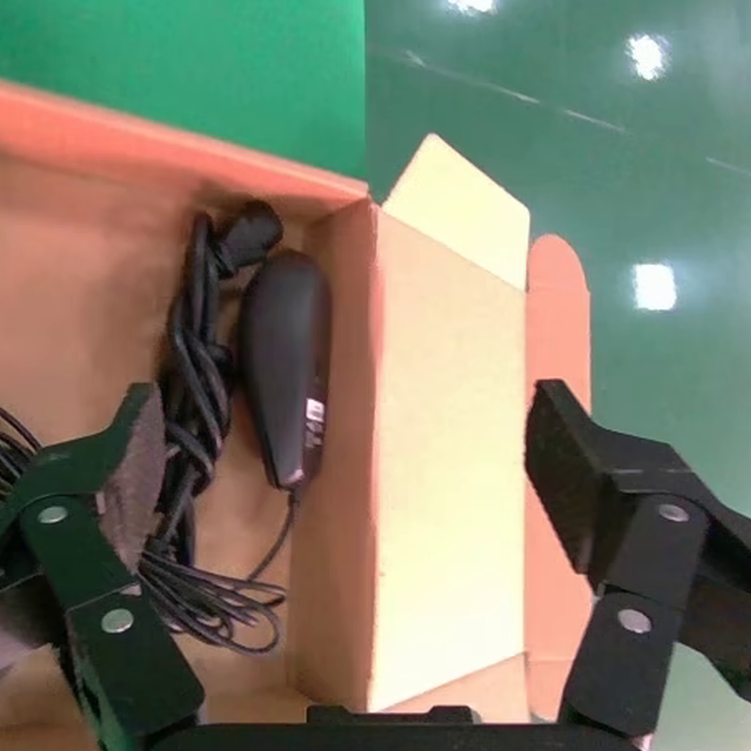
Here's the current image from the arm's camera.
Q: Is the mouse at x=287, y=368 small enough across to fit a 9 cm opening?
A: yes
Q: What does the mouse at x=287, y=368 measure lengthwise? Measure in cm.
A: approximately 10.3 cm
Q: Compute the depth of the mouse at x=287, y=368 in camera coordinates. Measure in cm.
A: approximately 31.1 cm
